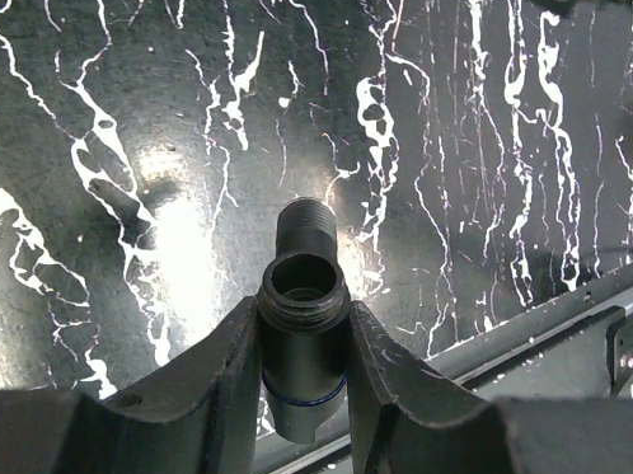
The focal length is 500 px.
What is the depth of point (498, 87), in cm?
36.0
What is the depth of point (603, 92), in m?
0.418
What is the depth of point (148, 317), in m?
0.264
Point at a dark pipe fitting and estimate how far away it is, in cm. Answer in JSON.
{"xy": [317, 285], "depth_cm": 13.5}
